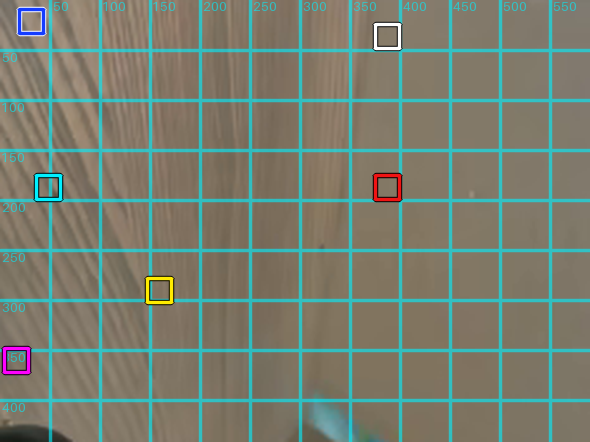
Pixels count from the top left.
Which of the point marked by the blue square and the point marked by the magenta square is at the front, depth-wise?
the point marked by the blue square
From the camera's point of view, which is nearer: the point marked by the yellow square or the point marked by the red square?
the point marked by the yellow square
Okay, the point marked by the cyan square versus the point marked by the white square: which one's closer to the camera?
the point marked by the cyan square
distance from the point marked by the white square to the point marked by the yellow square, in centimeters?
approx. 25.2 centimetres
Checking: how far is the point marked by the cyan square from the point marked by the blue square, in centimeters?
approx. 9.5 centimetres
